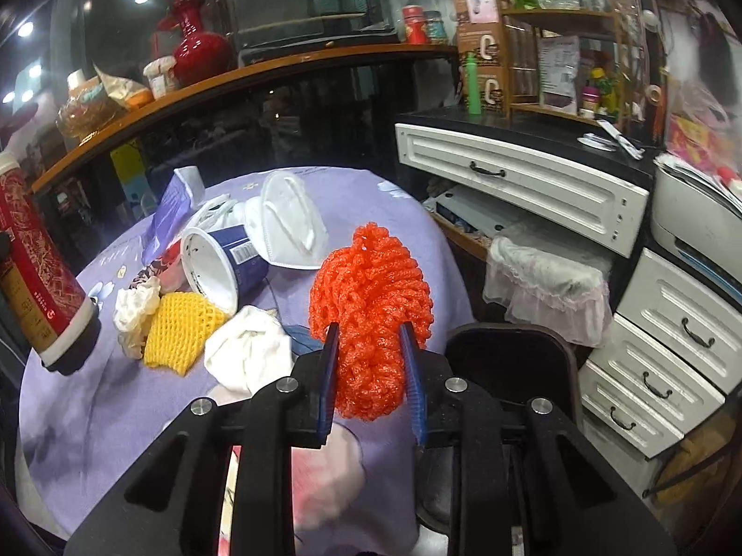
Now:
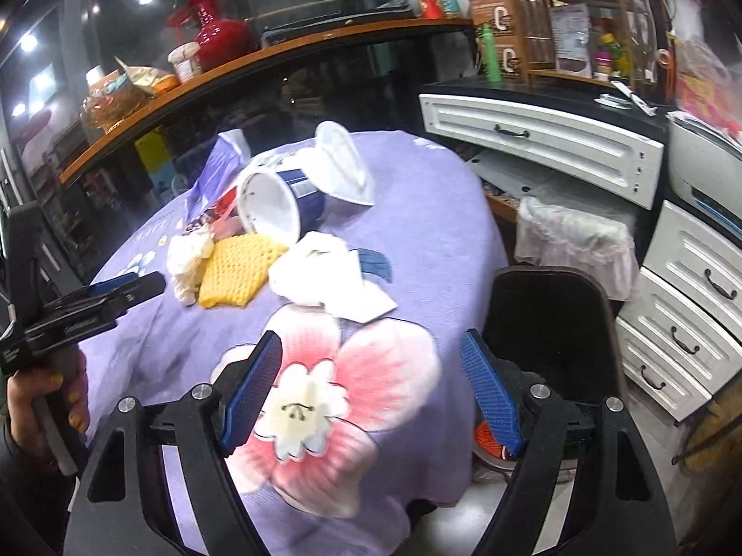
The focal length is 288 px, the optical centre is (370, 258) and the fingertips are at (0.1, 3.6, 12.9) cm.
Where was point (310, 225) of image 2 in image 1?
[254, 288]
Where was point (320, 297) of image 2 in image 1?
[248, 382]
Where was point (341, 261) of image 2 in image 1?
[273, 345]
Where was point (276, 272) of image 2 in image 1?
[209, 350]
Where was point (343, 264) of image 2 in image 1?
[274, 349]
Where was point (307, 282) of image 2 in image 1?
[238, 365]
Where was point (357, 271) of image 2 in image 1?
[287, 357]
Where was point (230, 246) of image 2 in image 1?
[174, 304]
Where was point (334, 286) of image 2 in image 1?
[263, 372]
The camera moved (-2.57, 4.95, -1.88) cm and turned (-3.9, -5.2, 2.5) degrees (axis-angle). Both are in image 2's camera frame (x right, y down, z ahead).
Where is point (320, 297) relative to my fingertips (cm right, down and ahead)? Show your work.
Same point in image 1: (248, 382)
Lens distortion: too large to triangulate
Depth by eye ≈ 19.6 cm
Right of the camera = (x − centre x) × depth / focal length = (320 − 370) × 19.6 / 288 = -3.4 cm
Down from the camera = (y − centre y) × depth / focal length = (297 − 258) × 19.6 / 288 = 2.7 cm
Offset = (right, down, depth) − fingertips = (-3.4, 2.7, 19.6) − (0.1, 3.6, 12.9) = (-3.5, -0.9, 6.7) cm
Is that point where the fingertips would close? no
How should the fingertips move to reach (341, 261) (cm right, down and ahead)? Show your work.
Same point in image 1: (273, 345)
Lens distortion: too large to triangulate
Depth by eye ≈ 20.9 cm
Right of the camera = (x − centre x) × depth / focal length = (341 − 370) × 20.9 / 288 = -2.1 cm
Down from the camera = (y − centre y) × depth / focal length = (261 − 258) × 20.9 / 288 = 0.2 cm
Offset = (right, down, depth) − fingertips = (-2.1, 0.2, 20.9) − (0.1, 3.6, 12.9) = (-2.2, -3.4, 8.0) cm
Is that point where the fingertips would close? no
